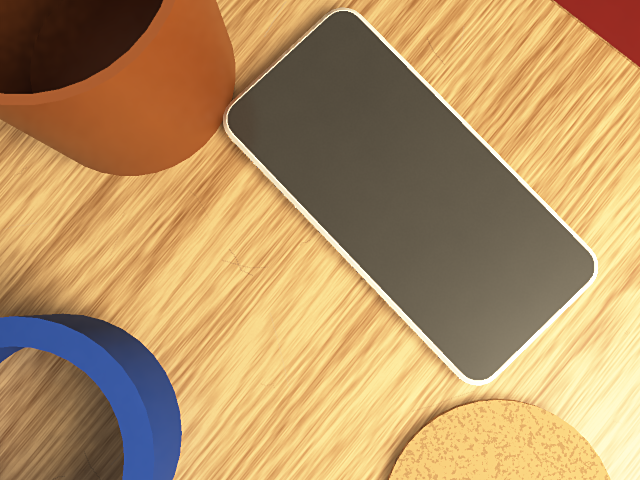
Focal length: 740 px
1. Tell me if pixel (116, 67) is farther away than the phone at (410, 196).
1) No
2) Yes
1
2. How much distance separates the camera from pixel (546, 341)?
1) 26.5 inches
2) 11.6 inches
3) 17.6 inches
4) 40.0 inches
2
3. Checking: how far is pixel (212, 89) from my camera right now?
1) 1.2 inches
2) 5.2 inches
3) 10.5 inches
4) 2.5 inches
3
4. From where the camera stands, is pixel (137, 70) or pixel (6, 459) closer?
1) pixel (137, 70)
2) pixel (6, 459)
1
